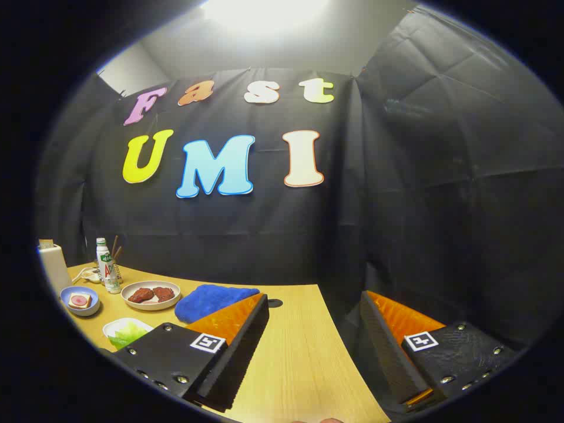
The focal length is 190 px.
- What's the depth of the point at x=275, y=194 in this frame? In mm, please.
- about 695 millimeters
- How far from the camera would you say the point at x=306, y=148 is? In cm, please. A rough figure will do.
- about 65 centimeters
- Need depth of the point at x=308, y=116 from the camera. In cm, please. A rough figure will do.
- about 60 centimeters
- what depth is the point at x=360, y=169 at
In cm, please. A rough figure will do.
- about 59 centimeters
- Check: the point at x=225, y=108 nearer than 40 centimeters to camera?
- no
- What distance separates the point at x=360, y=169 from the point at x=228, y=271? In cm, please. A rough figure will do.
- about 66 centimeters
